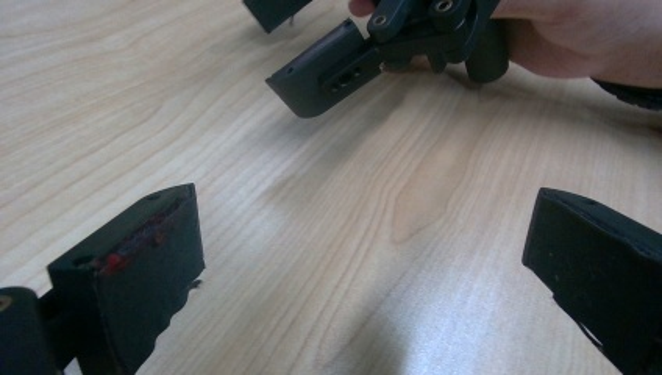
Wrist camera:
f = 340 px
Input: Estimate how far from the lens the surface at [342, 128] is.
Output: The depth is 18.2 centimetres.
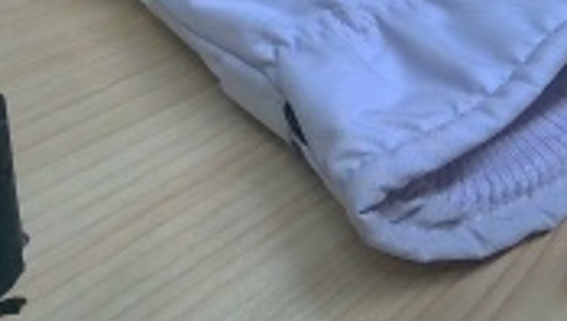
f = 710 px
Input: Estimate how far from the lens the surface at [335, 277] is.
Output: The depth is 15.5 centimetres.
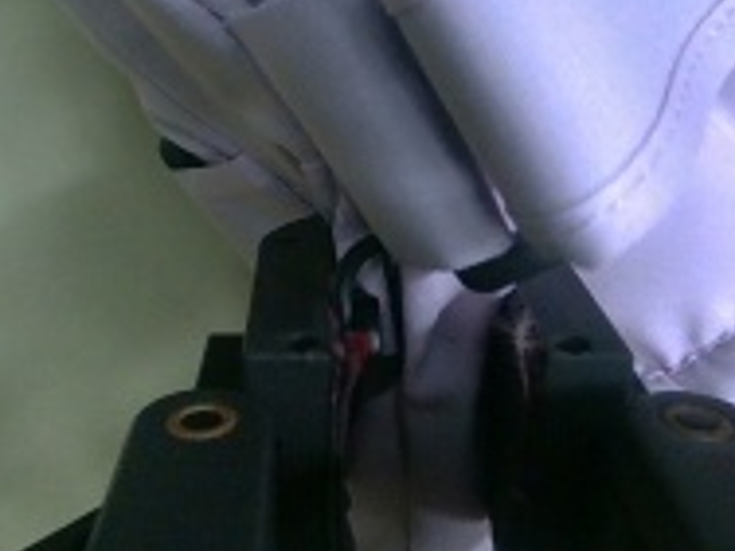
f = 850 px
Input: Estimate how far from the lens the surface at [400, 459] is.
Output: The depth is 8.8 centimetres.
